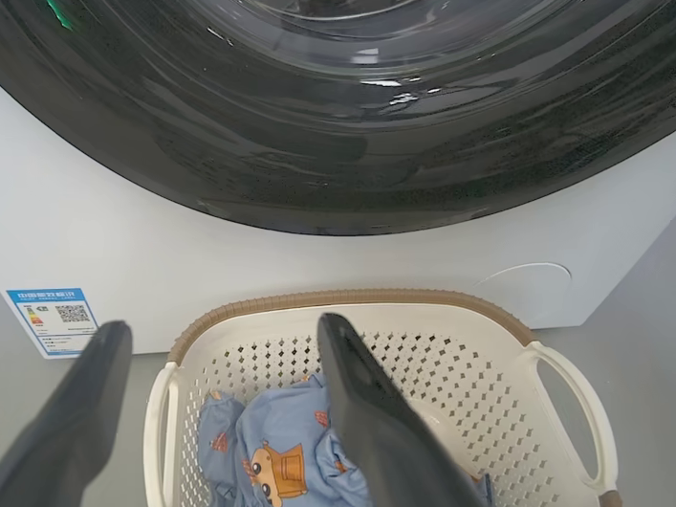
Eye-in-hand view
Question: What's the camera depth reading for the spot at 63,44? [cm] Format: JSON
Answer: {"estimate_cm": 19.7}

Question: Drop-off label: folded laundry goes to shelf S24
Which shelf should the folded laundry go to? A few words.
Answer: Shelf S24

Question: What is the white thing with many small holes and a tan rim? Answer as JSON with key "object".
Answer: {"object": "laundry basket"}

Question: For the spot at 200,3 and the spot at 190,458, which is farther from the camera? Format: JSON
Answer: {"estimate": "spot at 190,458"}

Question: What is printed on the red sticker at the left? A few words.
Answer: The sticker is blue and white, with a QR code.

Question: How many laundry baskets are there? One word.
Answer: One

Question: Let me know whether the spot at 569,250 is farther from the camera than 100 cm. Format: JSON
Answer: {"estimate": false}

Question: Say which is more distant from the camera: the clothes at 288,478 or the spot at 574,116. Format: JSON
Answer: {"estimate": "clothes at 288,478"}

